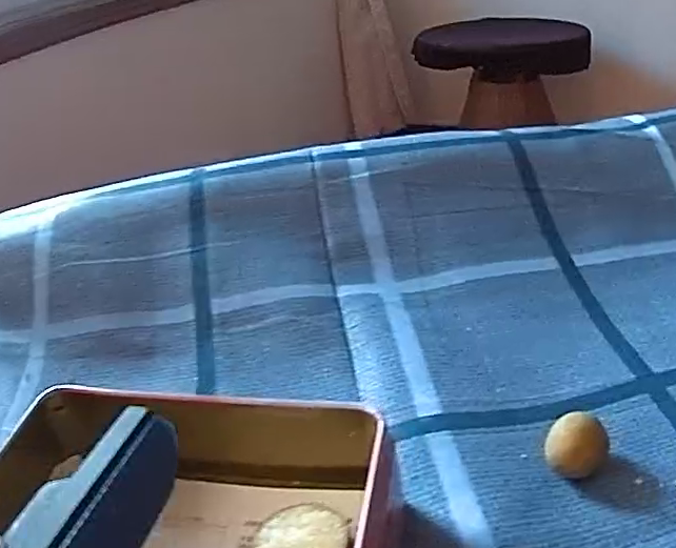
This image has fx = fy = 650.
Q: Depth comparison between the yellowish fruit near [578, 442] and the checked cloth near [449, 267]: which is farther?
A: checked cloth
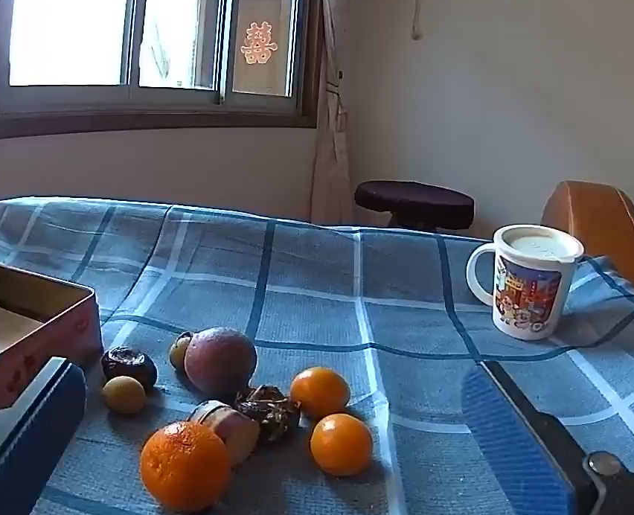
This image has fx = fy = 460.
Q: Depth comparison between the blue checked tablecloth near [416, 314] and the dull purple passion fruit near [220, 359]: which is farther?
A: blue checked tablecloth
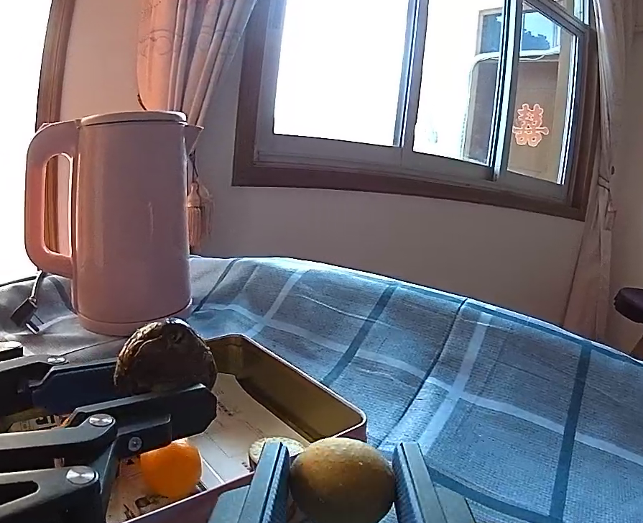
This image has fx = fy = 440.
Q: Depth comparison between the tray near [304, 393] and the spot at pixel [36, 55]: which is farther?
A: spot at pixel [36, 55]
